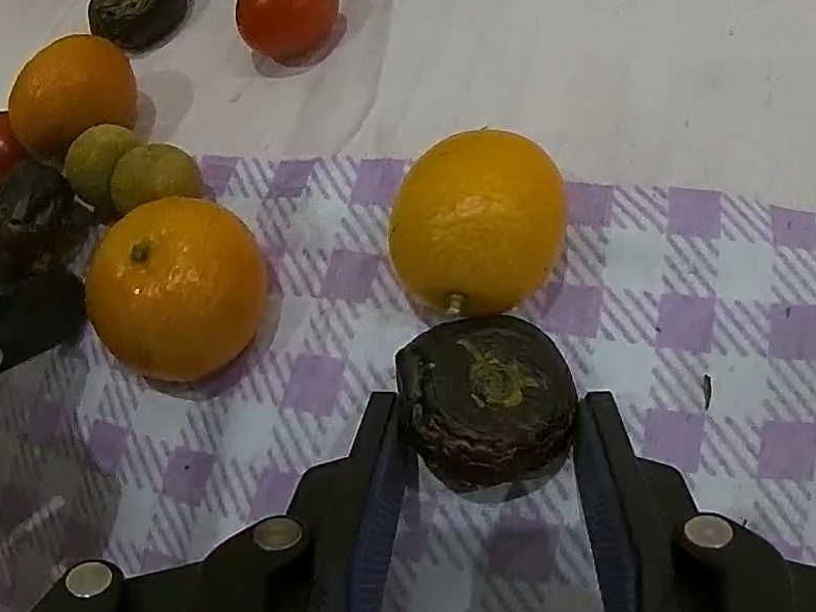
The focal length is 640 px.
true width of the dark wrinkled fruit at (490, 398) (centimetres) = 3.2
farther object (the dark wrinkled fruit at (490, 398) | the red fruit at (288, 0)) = red fruit
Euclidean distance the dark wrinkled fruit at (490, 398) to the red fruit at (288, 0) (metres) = 0.125
